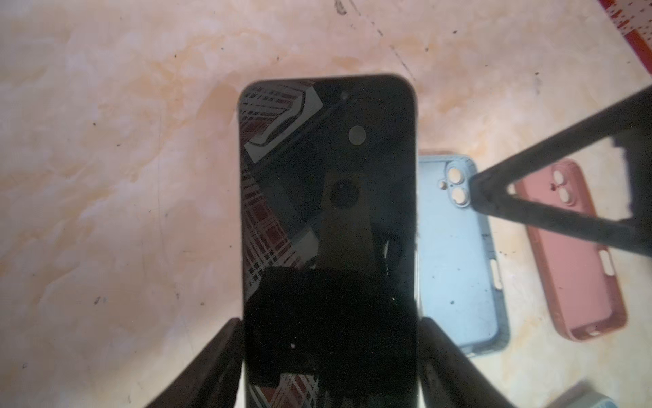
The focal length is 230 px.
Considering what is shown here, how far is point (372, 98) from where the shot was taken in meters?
0.087

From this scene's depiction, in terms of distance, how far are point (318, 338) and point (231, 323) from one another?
0.034 metres

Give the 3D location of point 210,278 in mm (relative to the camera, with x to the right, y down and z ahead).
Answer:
(-79, 47, 151)

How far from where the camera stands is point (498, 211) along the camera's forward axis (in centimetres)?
10.2

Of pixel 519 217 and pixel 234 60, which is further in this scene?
pixel 234 60

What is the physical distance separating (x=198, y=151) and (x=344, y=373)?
0.526 ft

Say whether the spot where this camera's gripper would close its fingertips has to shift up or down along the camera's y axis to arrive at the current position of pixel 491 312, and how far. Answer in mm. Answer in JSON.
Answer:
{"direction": "down", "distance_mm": 34}

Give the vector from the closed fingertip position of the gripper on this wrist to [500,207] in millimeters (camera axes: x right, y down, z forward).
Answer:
(76, -48, 7)

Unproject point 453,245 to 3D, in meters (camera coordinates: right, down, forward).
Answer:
(0.103, 0.034, 0.193)

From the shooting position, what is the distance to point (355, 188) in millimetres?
89

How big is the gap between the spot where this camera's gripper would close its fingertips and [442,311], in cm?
12.6

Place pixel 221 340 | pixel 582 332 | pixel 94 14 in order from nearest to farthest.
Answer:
1. pixel 221 340
2. pixel 94 14
3. pixel 582 332

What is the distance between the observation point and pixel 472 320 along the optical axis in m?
0.183

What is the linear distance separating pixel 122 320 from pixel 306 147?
5.97 inches

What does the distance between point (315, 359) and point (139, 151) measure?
0.557 ft

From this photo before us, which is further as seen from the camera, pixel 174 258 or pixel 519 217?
pixel 174 258

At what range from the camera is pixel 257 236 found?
9.2cm

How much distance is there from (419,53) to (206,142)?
0.214m

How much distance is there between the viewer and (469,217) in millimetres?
201

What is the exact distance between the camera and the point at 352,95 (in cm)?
8.8

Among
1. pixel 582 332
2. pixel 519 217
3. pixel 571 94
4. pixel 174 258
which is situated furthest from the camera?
pixel 571 94

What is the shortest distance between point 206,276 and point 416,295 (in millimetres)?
132

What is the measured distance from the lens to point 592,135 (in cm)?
8.8

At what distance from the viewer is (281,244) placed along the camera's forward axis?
0.092m

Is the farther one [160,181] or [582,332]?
[582,332]

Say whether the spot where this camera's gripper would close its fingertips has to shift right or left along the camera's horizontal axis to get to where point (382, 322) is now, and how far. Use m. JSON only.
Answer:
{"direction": "right", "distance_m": 0.021}

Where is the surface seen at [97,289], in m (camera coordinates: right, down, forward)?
(-0.140, 0.049, 0.137)
